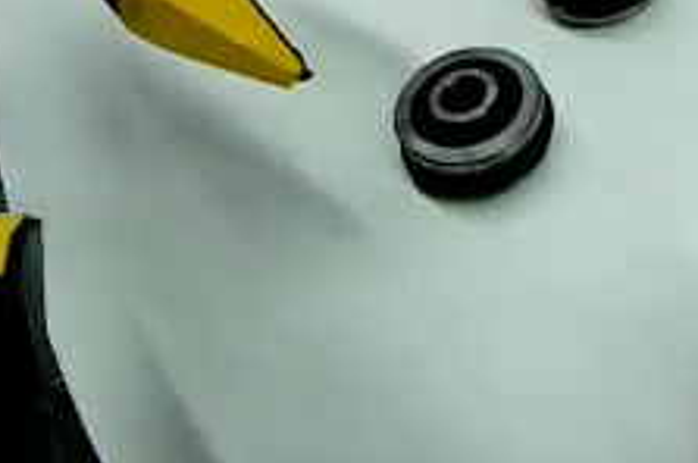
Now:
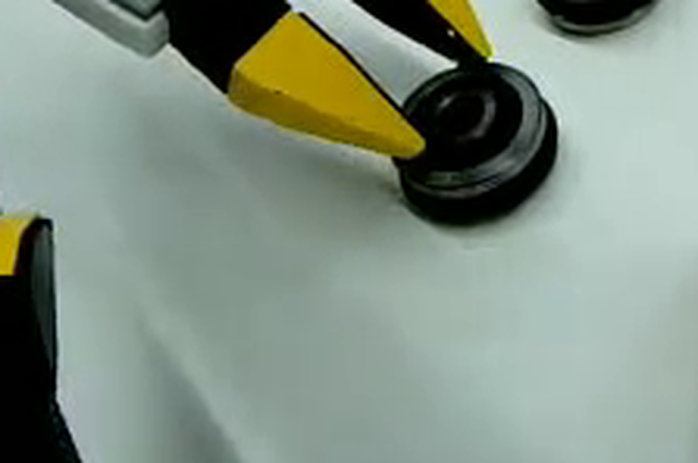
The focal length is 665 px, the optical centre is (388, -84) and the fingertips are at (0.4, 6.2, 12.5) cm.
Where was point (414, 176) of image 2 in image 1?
[413, 151]
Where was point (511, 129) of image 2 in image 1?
[510, 112]
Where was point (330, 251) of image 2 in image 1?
[323, 226]
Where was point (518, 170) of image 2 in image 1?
[514, 151]
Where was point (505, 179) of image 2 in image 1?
[502, 159]
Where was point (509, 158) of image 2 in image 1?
[506, 139]
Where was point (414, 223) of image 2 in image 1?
[409, 199]
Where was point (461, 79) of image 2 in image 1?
[465, 62]
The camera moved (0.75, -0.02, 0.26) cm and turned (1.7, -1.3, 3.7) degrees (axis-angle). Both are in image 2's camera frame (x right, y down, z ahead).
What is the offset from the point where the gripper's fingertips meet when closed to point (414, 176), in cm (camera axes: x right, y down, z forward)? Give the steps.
Same point in image 1: (413, 151)
Lens distortion: large, but it has little effect on this depth
With the camera's turn undone = (413, 151) rotated by (-1.7, 1.3, -3.7) degrees = (444, 171)
Shift in x = 444 - 414 = 30 px
Pixels from centre = 444 - 388 = 56 px
Depth = (focal length × move right - pixels from centre × move ahead) / shift = (665 × 0.75 - 56 × 0.26) / 30 = (498.75 - 14.56) / 30 = 484.19 / 30 = 16.1 cm
Right of the camera ≈ 0.7 cm
Down from the camera ≈ 6.7 cm
From the fingertips = (right, down, depth) - fingertips = (0.7, 6.7, 16.1) - (0.4, 6.2, 12.5) = (0.3, 0.5, 3.6) cm
Between the fingers? no
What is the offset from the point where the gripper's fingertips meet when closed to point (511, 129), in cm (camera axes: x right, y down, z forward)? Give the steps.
Same point in image 1: (510, 112)
Lens distortion: small
With the camera's turn undone = (510, 112) rotated by (-1.7, 1.3, -3.7) degrees = (540, 126)
Shift in x = 540 - 511 = 29 px
Pixels from centre = 540 - 388 = 152 px
Depth = (focal length × move right - pixels from centre × move ahead) / shift = (665 × 0.75 - 152 × 0.26) / 29 = (498.75 - 39.52) / 29 = 459.23 / 29 = 15.8 cm
Right of the camera ≈ 3.1 cm
Down from the camera ≈ 5.4 cm
From the fingertips = (right, down, depth) - fingertips = (3.1, 5.4, 15.8) - (0.4, 6.2, 12.5) = (2.7, -0.8, 3.3) cm
Between the fingers? no
